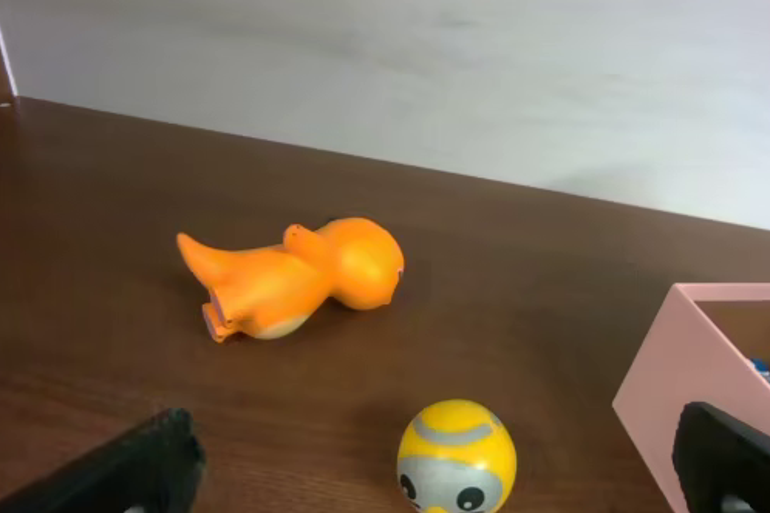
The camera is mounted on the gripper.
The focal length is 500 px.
left or right for the orange toy seen at <271, 283>
left
How far forward of the tool tip is the orange toy seen at <271, 283>, along the tool axis in meters? Round it.
0.20
Where is the yellow ball toy seen at <456, 461> vertically relative to where my hand is pointing, in the wrist camera image in meters? Round it. Use signs: + is up.
-0.11
Distance from the jaw tips to the yellow ball toy seen at <456, 461> along the approach axis in meters? Round it.
0.09
